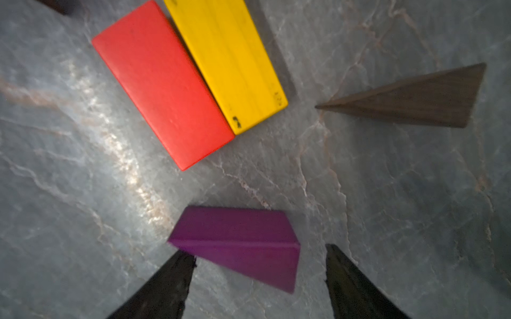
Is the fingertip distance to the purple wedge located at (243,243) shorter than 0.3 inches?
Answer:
no
